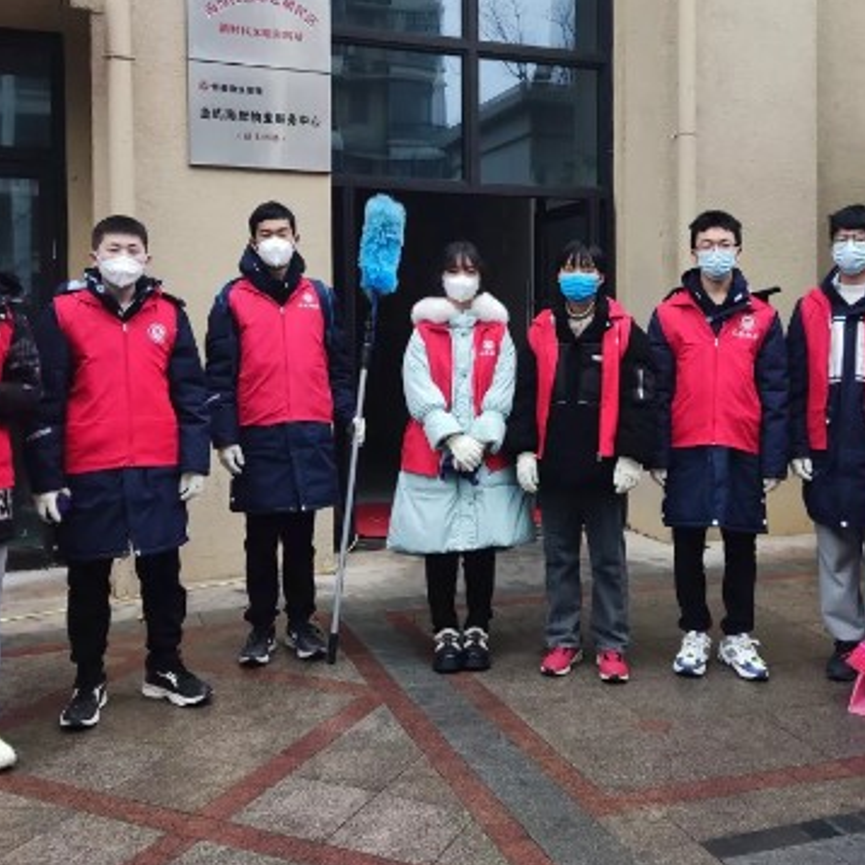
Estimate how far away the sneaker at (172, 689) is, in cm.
370.8
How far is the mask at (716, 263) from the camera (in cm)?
396.0
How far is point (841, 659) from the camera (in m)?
3.963
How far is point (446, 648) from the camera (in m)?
4.078
